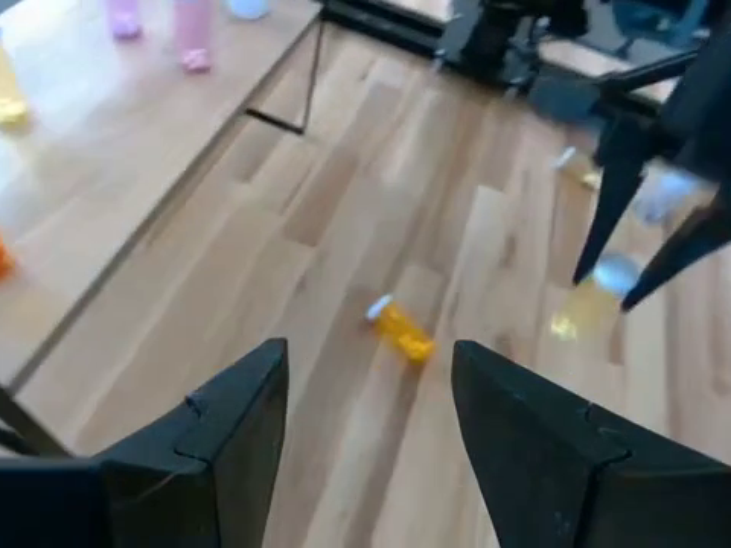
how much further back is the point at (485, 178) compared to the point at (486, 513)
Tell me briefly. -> By about 0.207 m.
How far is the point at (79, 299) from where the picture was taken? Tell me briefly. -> About 0.240 m.
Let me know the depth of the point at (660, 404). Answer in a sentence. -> I'd estimate 0.458 m.
